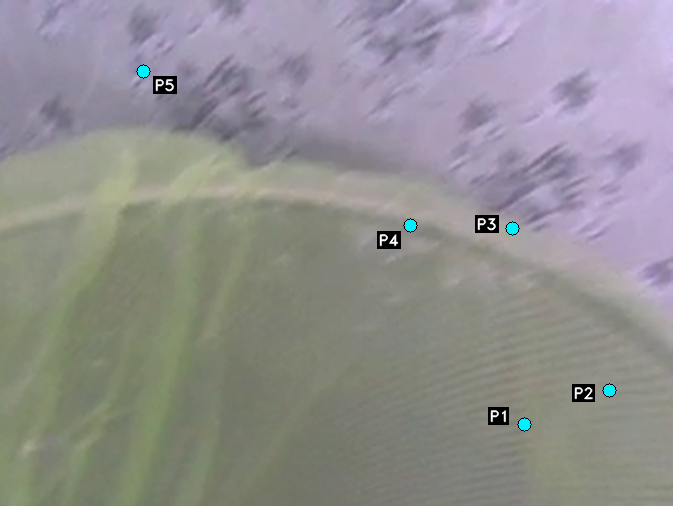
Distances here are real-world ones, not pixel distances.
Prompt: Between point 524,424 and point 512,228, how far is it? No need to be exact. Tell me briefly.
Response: Close to 2 inches.

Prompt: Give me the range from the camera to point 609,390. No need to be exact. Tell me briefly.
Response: 10 inches or so.

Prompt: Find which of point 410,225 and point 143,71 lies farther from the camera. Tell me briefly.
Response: Looks like point 143,71.

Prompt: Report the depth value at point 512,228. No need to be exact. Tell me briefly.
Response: Point 512,228 sits about 10 inches away.

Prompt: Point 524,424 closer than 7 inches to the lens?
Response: No.

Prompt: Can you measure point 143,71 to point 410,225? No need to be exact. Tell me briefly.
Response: Somewhere around 5 inches.

